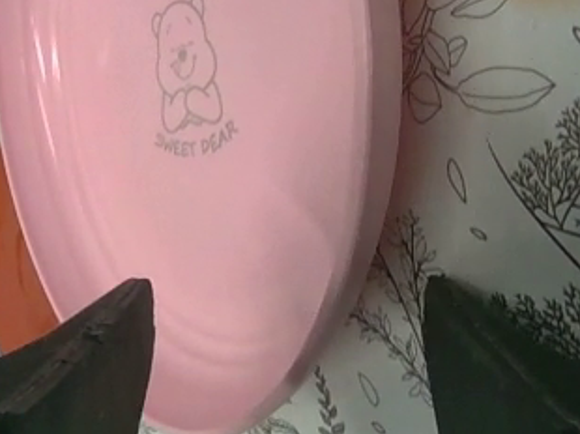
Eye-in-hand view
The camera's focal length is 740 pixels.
> Range to the spot at pixel [457, 111]?
The spot at pixel [457, 111] sits 0.141 m from the camera.
> Range to the spot at pixel [496, 360]?
The spot at pixel [496, 360] sits 0.100 m from the camera.
> Range to the spot at pixel [384, 64]?
The spot at pixel [384, 64] sits 0.123 m from the camera.
> Range to the spot at pixel [90, 429]?
The spot at pixel [90, 429] sits 0.103 m from the camera.
> Range to the spot at pixel [81, 178]?
The spot at pixel [81, 178] sits 0.263 m from the camera.
> Range to the spot at pixel [403, 27]?
The spot at pixel [403, 27] sits 0.148 m from the camera.
> The spot at pixel [573, 347] is how far from the camera?
The spot at pixel [573, 347] sits 0.130 m from the camera.
> Determine the distance from the spot at pixel [81, 178] to the spot at pixel [457, 111].
The spot at pixel [81, 178] and the spot at pixel [457, 111] are 0.162 m apart.
